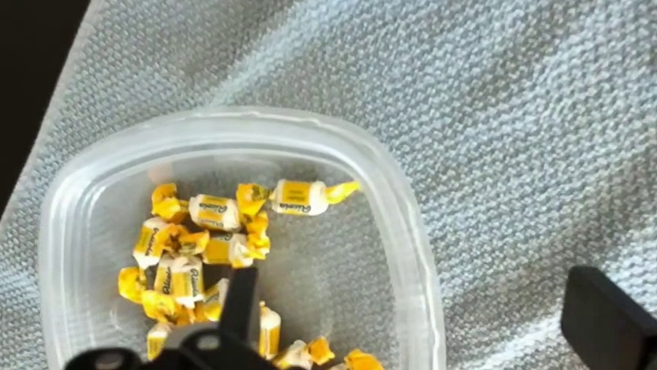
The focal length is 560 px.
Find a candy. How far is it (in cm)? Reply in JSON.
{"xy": [301, 199], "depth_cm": 24.3}
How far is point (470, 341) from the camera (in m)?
0.24
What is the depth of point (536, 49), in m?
0.22
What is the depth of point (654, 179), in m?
0.21
